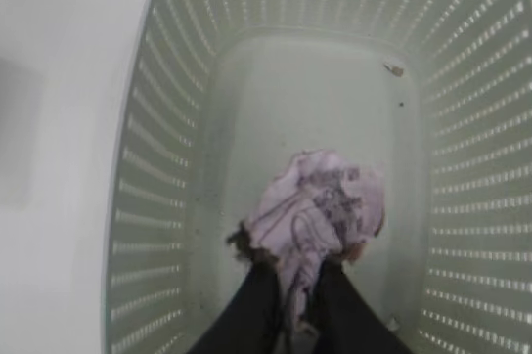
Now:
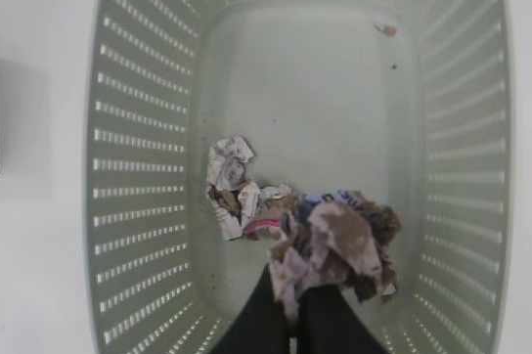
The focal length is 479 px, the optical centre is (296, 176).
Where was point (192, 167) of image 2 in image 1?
[193, 184]
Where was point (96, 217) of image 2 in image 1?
[118, 210]
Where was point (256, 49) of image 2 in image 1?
[269, 74]
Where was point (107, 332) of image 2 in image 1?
[115, 343]
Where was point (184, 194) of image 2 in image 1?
[182, 211]
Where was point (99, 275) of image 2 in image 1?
[113, 276]
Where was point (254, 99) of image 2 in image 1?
[264, 122]
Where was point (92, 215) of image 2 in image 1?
[115, 208]
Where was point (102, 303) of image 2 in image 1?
[113, 309]
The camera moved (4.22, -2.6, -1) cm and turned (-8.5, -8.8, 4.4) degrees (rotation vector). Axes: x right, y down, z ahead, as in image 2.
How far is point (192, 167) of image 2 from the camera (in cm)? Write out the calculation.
Match in image 1: (193, 184)
Lens distortion: small
Corrected for the turn = (193, 184) rotated by (8.5, 8.8, -4.4) degrees = (266, 118)
Disparity in x = 266 - 192 = 74 px
Pixels from centre = 266 - 296 = -30 px
Depth = (focal length * move right - pixels from centre * move ahead) / disparity = (479 * 4.22 - (-30) * (-1)) / 74 = (2021.38 - 30) / 74 = 1991.38 / 74 = 26.9 cm
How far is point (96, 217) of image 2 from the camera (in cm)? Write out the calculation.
Match in image 1: (118, 210)
Lens distortion: small
Corrected for the turn = (118, 210) rotated by (8.5, 8.8, -4.4) degrees = (198, 149)
Disparity in x = 198 - 96 = 102 px
Pixels from centre = 198 - 296 = -98 px
Depth = (focal length * move right - pixels from centre * move ahead) / disparity = (479 * 4.22 - (-98) * (-1)) / 102 = (2021.38 - 98) / 102 = 1923.38 / 102 = 18.9 cm
